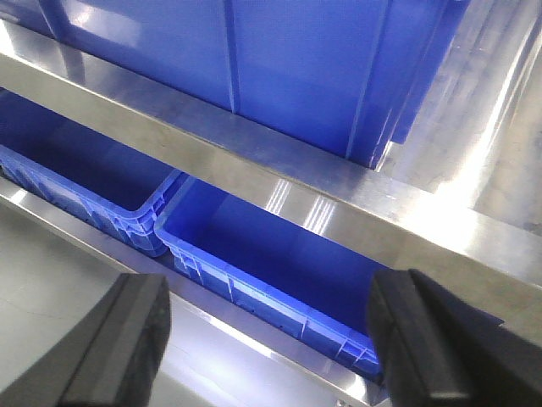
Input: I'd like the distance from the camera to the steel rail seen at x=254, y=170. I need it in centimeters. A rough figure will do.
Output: around 32 centimeters
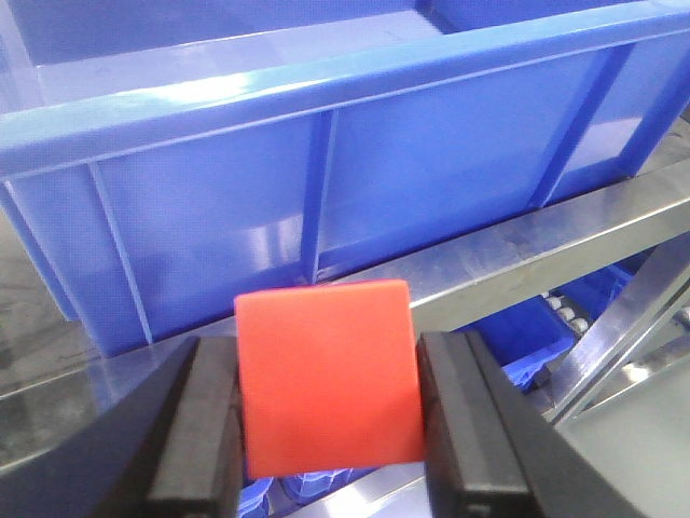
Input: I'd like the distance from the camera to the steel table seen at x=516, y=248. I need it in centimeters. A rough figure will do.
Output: around 37 centimeters
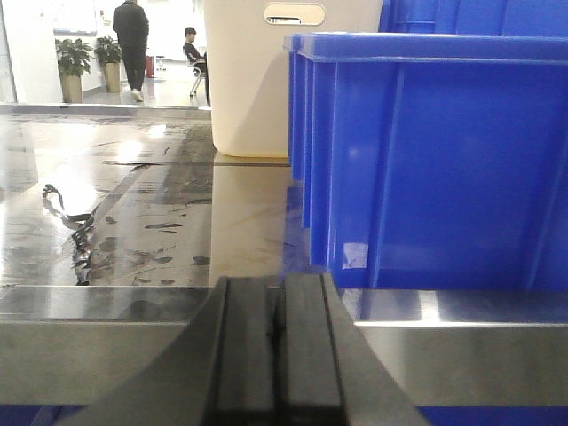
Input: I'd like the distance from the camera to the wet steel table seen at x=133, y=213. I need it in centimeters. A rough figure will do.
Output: around 43 centimeters
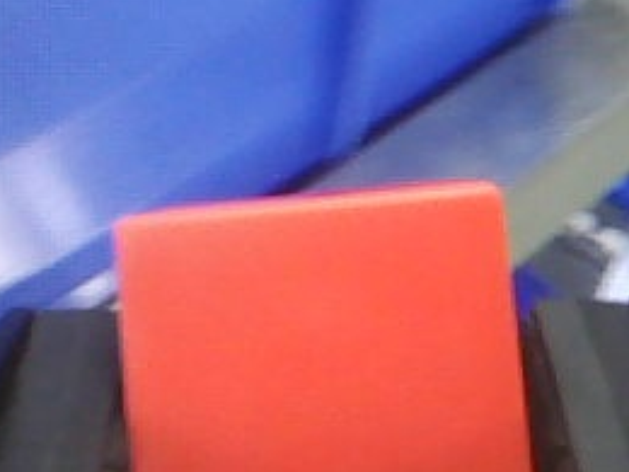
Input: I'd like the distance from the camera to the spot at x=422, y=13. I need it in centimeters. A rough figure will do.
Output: around 32 centimeters
